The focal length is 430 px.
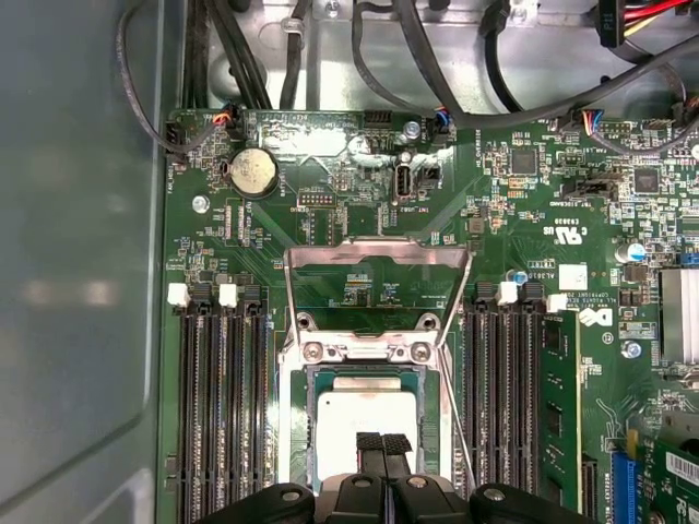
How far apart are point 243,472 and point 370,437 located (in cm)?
7.5

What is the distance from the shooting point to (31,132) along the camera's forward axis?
112 mm

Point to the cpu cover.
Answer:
(377,260)

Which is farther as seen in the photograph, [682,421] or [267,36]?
[267,36]

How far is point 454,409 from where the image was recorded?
18.7 cm

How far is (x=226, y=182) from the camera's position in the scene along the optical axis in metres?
0.193

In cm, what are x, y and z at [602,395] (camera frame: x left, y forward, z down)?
(-11.4, 19.4, 5.8)

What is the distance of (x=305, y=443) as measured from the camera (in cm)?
18.7

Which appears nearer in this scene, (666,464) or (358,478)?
(358,478)

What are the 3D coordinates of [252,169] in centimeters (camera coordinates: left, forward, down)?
(4.2, 18.8, -4.3)

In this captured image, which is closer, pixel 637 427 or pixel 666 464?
pixel 666 464

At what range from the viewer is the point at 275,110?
0.644 feet

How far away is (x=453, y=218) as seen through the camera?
0.196 metres

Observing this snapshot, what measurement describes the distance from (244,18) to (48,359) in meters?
0.182

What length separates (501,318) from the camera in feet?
0.622

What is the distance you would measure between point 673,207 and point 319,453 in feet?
0.642

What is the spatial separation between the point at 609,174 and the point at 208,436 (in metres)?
0.215

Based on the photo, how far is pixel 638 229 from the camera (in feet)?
0.649
